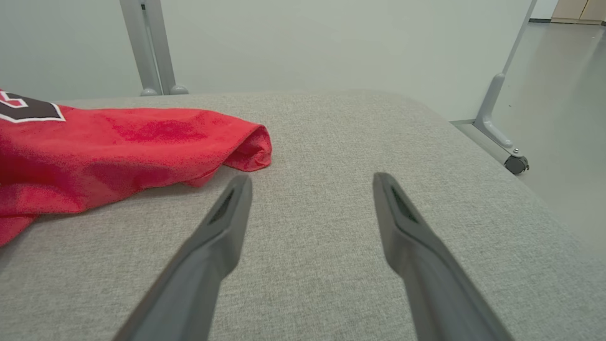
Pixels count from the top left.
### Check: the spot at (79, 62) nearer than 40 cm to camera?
No

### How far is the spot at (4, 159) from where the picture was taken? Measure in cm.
Around 19.8 cm.

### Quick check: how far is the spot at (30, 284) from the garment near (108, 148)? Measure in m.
Best guess: 0.096 m.

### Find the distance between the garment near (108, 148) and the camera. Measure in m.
That's 0.221 m.

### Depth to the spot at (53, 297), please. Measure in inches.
6.9 in or so.

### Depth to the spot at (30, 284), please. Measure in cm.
I'd estimate 17.8 cm.

